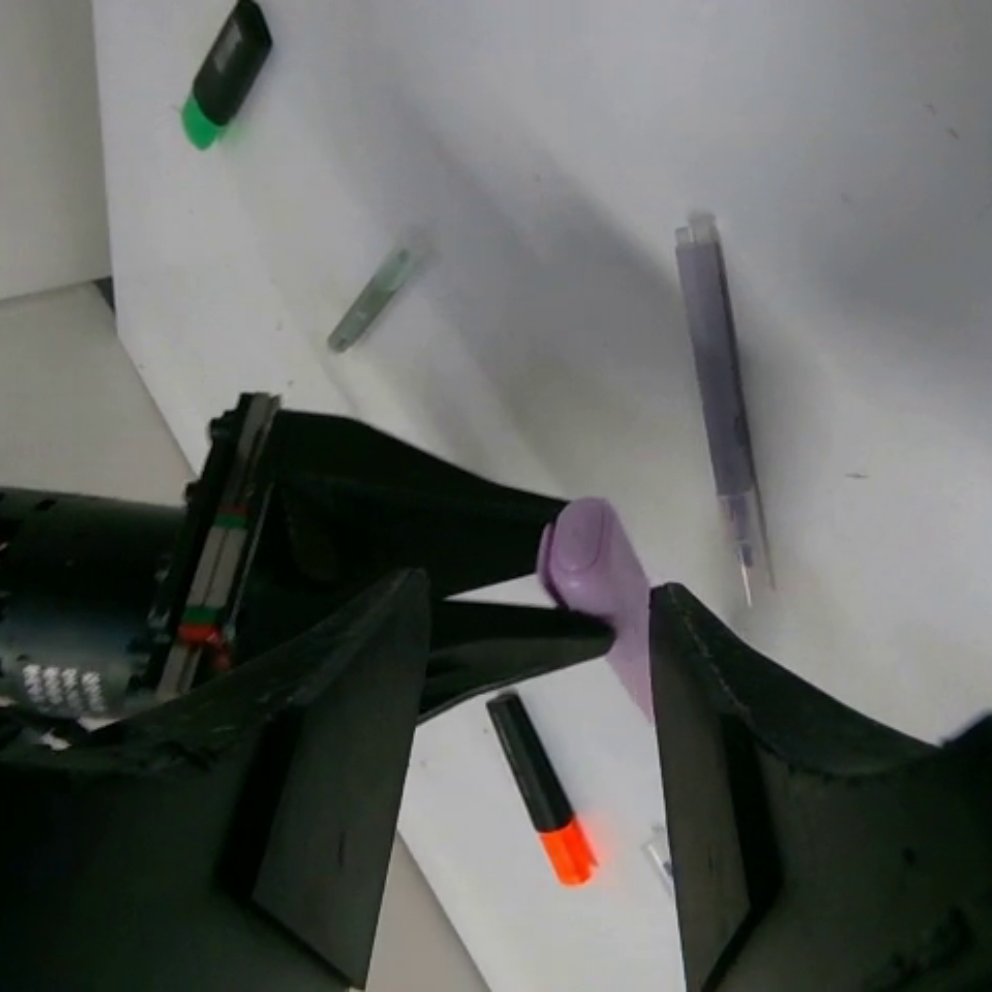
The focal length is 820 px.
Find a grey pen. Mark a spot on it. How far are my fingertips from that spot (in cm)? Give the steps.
Where the fingertips would meet: pixel (535, 594), depth: about 14.9 cm
Grey pen: pixel (703, 284), depth: about 23.3 cm
Ahead = object depth - fingertip depth = 23.3 - 14.9 = 8.4 cm
Right of the fingertips: about 4.5 cm
Down from the fingertips: about -8.0 cm
Distance = sqrt(ahead^2 + right^2 + down^2) = sqrt(8.4^2 + 4.5^2 + (-8.0)^2) = 12.4 cm
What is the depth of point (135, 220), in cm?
62.7
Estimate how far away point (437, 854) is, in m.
0.628
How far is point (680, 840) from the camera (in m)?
0.103
